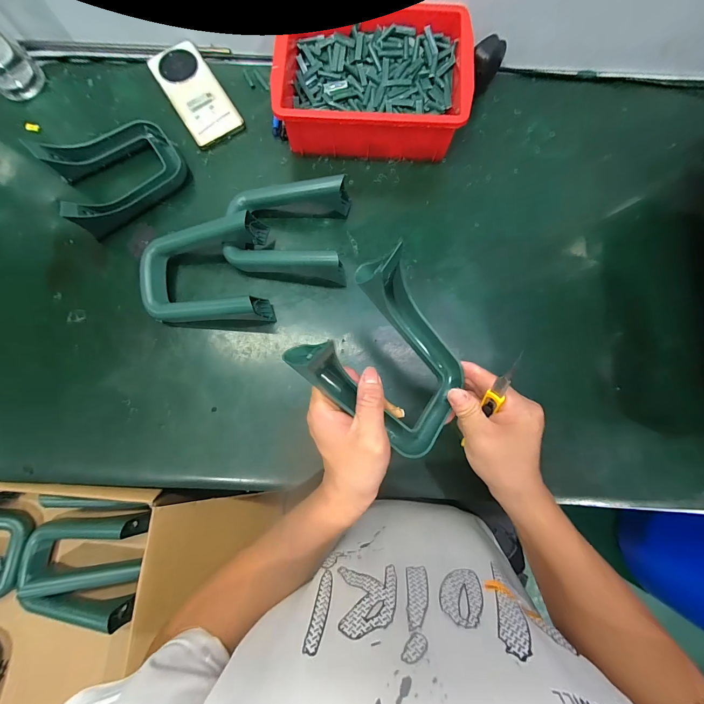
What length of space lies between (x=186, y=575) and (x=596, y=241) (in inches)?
27.35

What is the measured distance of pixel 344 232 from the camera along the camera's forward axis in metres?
0.442

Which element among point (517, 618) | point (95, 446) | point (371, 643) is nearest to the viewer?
point (371, 643)

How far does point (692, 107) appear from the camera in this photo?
0.466 meters

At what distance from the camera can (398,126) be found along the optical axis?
40.4 centimetres

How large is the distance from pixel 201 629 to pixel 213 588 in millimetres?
26

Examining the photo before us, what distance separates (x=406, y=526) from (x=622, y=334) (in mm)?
376

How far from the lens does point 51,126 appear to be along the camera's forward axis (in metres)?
0.484

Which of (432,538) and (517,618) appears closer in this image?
(517,618)

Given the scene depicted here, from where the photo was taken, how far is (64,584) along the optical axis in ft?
1.327

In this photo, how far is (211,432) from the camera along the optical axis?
0.393 m

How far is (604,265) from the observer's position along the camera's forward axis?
430 millimetres

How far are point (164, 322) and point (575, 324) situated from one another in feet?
1.738

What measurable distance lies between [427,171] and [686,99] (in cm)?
40.0

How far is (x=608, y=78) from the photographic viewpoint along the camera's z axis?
48.0cm

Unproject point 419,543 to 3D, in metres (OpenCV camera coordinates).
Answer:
(0.066, 0.187, 0.313)

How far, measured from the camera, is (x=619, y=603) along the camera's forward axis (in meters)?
0.261

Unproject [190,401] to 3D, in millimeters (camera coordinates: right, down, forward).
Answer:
(-204, 63, 402)

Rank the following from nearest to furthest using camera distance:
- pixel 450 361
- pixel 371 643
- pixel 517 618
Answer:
pixel 371 643, pixel 517 618, pixel 450 361

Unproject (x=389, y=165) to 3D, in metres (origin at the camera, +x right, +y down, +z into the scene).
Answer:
(0.054, -0.269, 0.460)

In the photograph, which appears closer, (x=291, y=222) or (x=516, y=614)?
(x=516, y=614)

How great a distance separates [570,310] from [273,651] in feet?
1.532

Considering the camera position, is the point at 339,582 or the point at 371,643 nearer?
the point at 371,643
